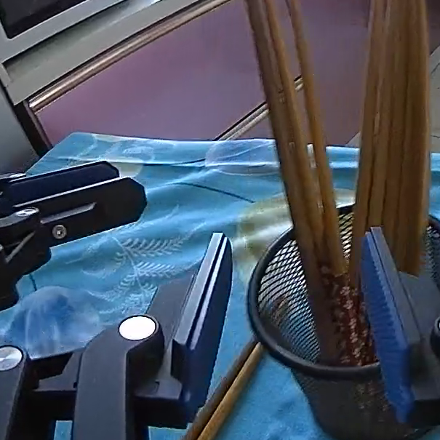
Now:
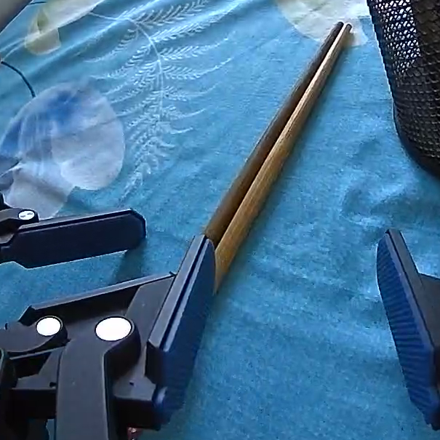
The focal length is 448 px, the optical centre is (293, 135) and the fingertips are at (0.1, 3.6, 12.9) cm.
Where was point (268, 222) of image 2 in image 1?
out of view
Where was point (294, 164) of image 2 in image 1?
[236, 412]
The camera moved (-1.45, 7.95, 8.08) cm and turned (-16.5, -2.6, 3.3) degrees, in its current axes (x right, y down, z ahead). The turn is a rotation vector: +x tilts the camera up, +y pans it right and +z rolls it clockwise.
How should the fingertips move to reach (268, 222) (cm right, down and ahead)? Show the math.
Same point in image 1: out of view, so can't triangulate
Depth by eye: about 16.3 cm
Right of the camera = (x - centre x) * depth / focal length = (268 - 293) * 16.3 / 448 = -0.9 cm
Down from the camera = (y - centre y) * depth / focal length = (222 - 135) * 16.3 / 448 = 3.2 cm
Offset = (right, down, depth) - fingertips = (-0.9, 3.2, 16.3) - (0.1, 3.6, 12.9) = (-1.0, -0.4, 3.4) cm
Between the fingers? no
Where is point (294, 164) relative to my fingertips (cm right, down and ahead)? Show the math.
Same point in image 1: (236, 412)
Lens distortion: too large to triangulate
Depth by eye: about 17.7 cm
Right of the camera = (x - centre x) * depth / focal length = (294 - 293) * 17.7 / 448 = 0.0 cm
Down from the camera = (y - centre y) * depth / focal length = (164 - 135) * 17.7 / 448 = 1.1 cm
Offset = (right, down, depth) - fingertips = (0.0, 1.1, 17.7) - (0.1, 3.6, 12.9) = (-0.1, -2.5, 4.8) cm
Between the fingers? no
